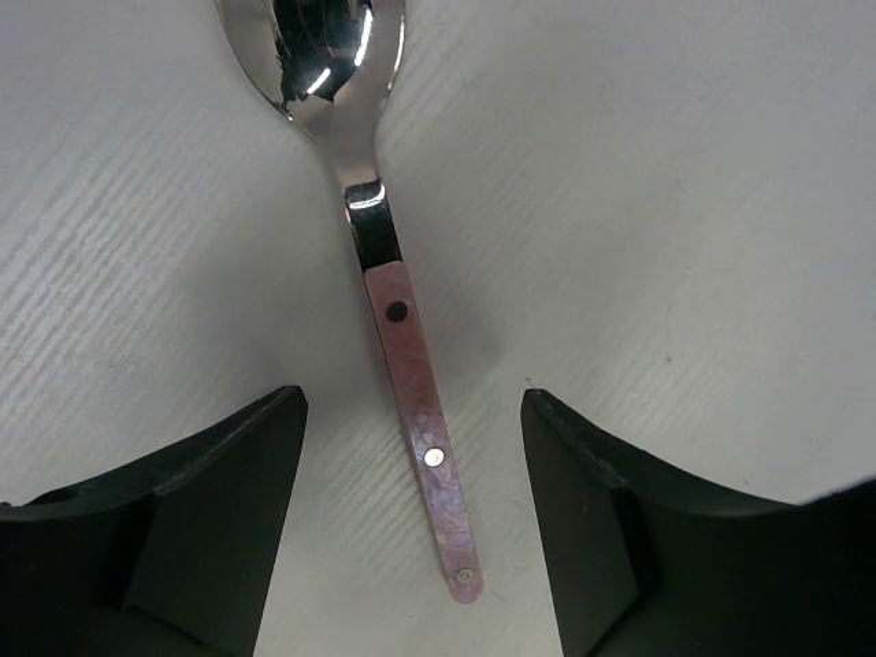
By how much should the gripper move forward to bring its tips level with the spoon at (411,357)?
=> 0.6 centimeters
